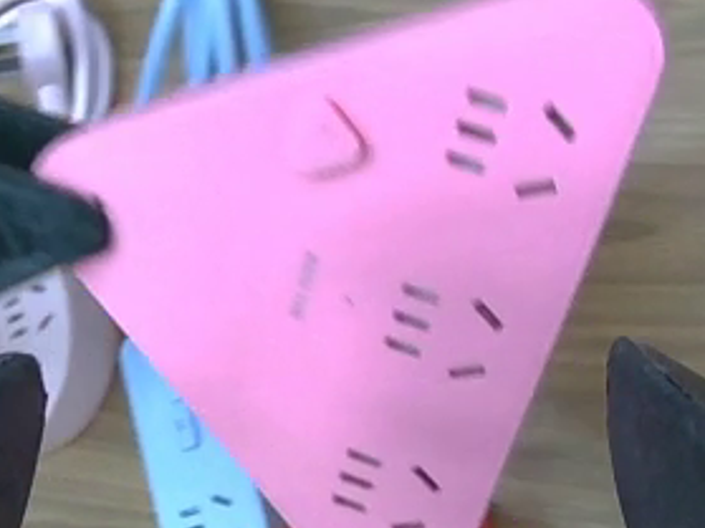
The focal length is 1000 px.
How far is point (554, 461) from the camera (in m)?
0.32
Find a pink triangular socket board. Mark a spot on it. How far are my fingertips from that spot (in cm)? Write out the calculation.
Where the fingertips would meet: pixel (320, 371), depth ≈ 14.9 cm
Pink triangular socket board: pixel (360, 223), depth ≈ 20.2 cm
Ahead = object depth - fingertip depth = 20.2 - 14.9 = 5.3 cm
Right of the fingertips ≈ 0.6 cm
Down from the fingertips ≈ -2.3 cm
Distance = √(ahead² + right² + down²) = √(5.3² + 0.6² + (-2.3)²) = 5.8 cm
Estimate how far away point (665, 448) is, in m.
0.12
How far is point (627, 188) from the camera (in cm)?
31.8
